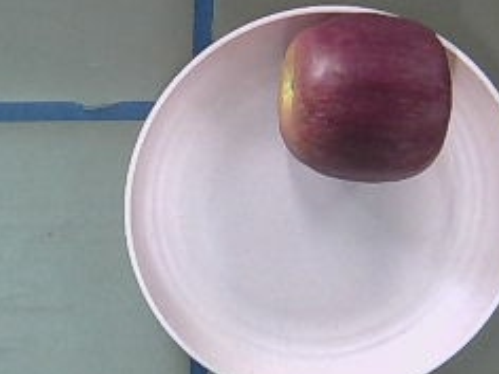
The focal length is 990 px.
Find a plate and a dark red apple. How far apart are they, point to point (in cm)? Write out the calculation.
Plate: pixel (313, 286), depth ≈ 51.5 cm
Dark red apple: pixel (364, 89), depth ≈ 42.0 cm
Gap in the image plane ≈ 8.9 cm
Depth gap = 51.5 - 42.0 = 9.5 cm
Total distance = sqrt(gap in the image plane^2 + depth gap^2) = sqrt(8.9^2 + 9.5^2) = 13.0 cm
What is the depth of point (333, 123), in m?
0.426
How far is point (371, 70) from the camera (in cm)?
42.1
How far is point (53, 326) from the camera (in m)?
0.528
